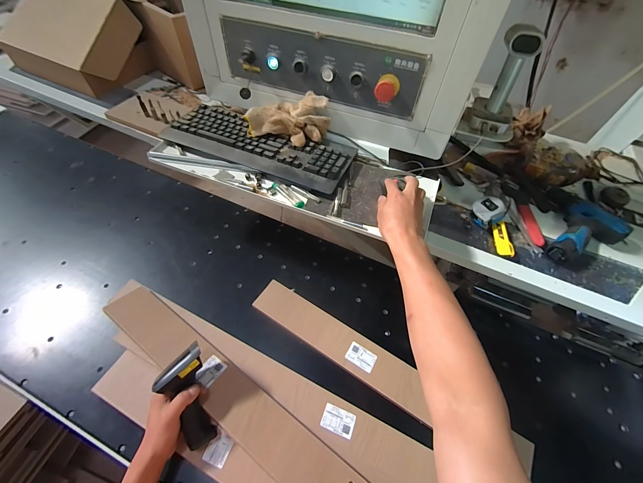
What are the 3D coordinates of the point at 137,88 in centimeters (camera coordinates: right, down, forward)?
(-61.1, -50.9, 92.6)

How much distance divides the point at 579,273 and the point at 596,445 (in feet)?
1.103

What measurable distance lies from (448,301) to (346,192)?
1.003 ft

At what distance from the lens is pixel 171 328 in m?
0.590

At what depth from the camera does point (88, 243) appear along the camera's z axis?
0.776 metres

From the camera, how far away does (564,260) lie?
620 millimetres

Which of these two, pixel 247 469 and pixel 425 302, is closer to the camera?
pixel 425 302

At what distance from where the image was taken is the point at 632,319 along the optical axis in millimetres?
563

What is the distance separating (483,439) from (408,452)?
29.7 cm

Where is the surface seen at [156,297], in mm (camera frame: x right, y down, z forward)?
(-381, 129, 642)

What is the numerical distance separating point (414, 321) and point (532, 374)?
44.2 centimetres

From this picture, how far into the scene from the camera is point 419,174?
2.117ft

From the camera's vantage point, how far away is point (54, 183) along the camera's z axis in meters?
0.872

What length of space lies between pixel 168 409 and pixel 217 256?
1.264 ft

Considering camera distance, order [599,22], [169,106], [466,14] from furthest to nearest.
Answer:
[599,22] > [169,106] > [466,14]

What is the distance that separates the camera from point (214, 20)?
0.598 m

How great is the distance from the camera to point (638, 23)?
1580 millimetres

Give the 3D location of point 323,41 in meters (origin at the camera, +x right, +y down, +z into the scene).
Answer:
(0.005, -0.397, 0.553)

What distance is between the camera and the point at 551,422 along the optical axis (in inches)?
22.34

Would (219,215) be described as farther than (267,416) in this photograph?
Yes

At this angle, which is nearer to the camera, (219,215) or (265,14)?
(265,14)

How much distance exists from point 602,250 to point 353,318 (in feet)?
2.018

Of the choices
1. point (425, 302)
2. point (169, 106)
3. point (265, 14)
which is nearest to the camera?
point (425, 302)
